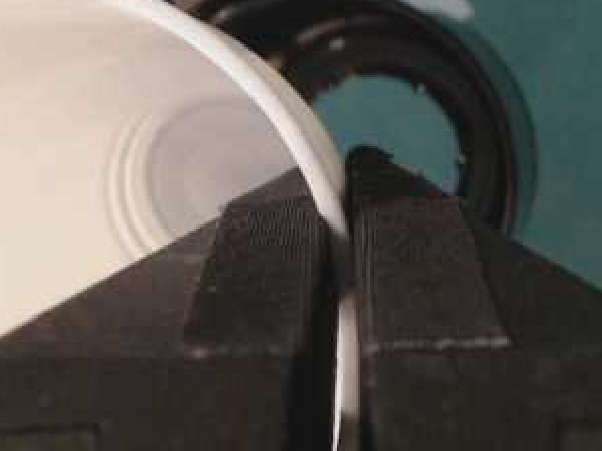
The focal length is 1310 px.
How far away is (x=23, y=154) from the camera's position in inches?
7.08

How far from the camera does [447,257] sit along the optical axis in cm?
11.4

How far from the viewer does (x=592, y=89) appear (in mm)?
328

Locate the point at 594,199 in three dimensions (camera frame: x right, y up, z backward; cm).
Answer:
(7.5, 0.7, -33.0)

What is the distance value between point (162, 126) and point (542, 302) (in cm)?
9.3

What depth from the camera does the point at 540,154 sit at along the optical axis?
332mm

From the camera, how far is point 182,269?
0.111m

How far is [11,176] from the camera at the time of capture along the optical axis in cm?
18.0

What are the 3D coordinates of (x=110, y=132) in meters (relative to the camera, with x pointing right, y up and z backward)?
(-0.026, 0.013, -0.183)

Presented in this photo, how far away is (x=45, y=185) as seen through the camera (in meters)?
0.182

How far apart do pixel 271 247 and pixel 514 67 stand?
0.225 metres

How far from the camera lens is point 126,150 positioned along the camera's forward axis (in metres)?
0.185

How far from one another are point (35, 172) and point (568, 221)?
0.601ft

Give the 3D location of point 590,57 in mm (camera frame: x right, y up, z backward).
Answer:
(73, 42, -327)

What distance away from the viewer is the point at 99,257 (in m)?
0.187
